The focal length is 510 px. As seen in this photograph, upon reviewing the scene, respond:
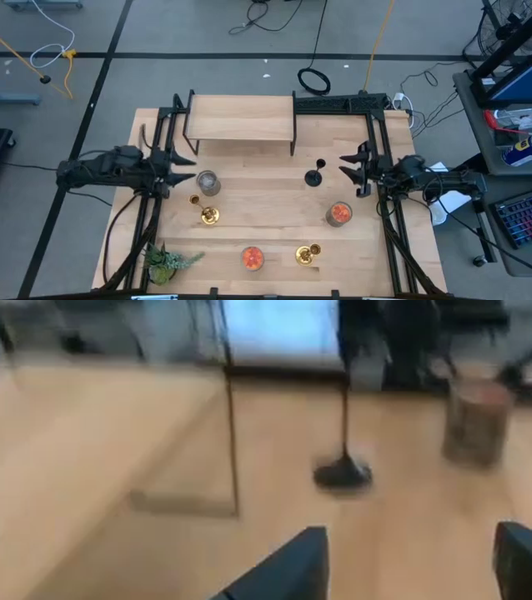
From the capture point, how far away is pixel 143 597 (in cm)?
42.9

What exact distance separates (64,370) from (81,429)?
128 mm

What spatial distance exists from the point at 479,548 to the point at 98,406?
345 millimetres

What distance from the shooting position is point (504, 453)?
60.2 cm

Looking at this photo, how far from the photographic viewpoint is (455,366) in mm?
817

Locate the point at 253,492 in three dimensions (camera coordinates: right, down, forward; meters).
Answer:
(-0.011, 0.045, 0.555)

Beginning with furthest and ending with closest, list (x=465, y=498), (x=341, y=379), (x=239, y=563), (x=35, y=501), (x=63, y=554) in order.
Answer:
(x=341, y=379) > (x=465, y=498) > (x=239, y=563) > (x=35, y=501) > (x=63, y=554)

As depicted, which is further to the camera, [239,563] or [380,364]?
[380,364]

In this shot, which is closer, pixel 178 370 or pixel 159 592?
pixel 159 592

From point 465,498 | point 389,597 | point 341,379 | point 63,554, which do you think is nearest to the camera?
point 63,554

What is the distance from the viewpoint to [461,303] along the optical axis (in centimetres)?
102.6

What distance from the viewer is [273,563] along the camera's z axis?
0.086 m

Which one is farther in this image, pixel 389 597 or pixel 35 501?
pixel 389 597

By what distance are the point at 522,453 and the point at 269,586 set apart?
616 millimetres

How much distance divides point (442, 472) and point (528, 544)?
509mm

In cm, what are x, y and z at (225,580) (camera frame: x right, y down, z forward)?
(-3.2, 11.0, 43.9)

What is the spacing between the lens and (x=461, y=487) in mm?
539

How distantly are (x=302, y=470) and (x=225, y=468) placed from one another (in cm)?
8.8

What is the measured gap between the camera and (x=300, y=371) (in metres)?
0.835

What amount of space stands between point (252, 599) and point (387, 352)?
0.753 metres

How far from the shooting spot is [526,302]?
1.021 metres

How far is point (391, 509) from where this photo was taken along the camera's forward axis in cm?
51.2

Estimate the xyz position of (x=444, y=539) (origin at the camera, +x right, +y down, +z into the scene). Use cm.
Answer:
(17.0, 8.5, 46.2)
